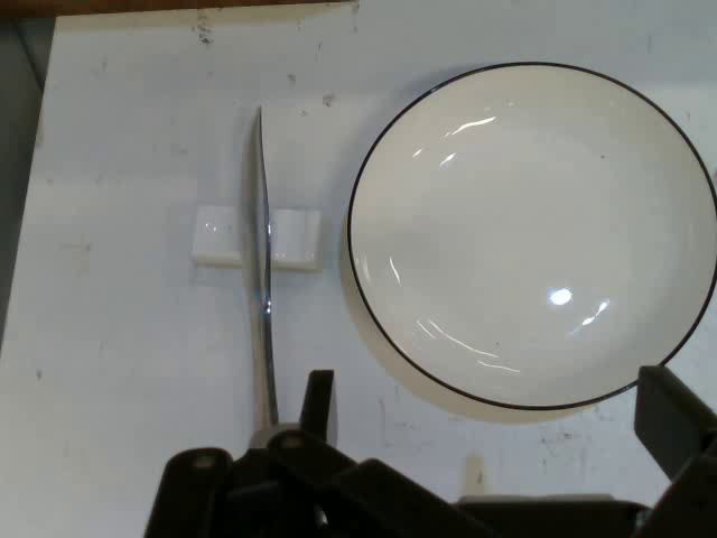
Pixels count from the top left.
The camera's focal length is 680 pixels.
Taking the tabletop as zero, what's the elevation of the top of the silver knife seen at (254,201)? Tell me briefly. It reaches 0.6 inches.
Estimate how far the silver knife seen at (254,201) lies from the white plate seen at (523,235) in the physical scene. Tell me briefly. Looks like 6.1 inches.
